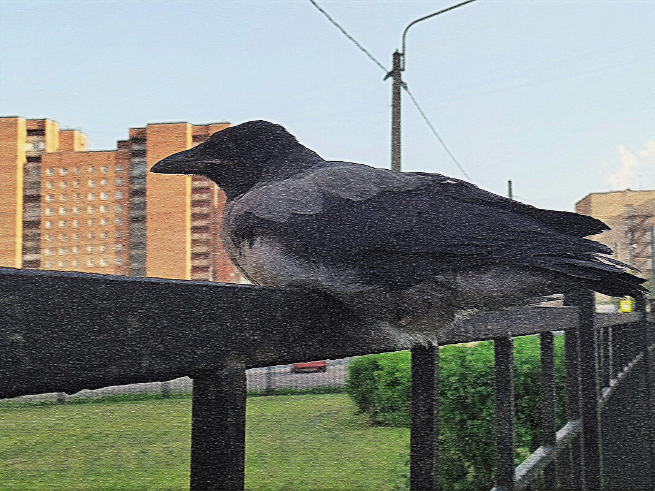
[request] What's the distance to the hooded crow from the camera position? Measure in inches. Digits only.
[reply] 28.6
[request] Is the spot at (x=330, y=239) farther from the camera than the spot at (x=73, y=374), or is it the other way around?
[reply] spot at (x=330, y=239)
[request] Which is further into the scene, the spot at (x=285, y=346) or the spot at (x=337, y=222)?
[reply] spot at (x=337, y=222)
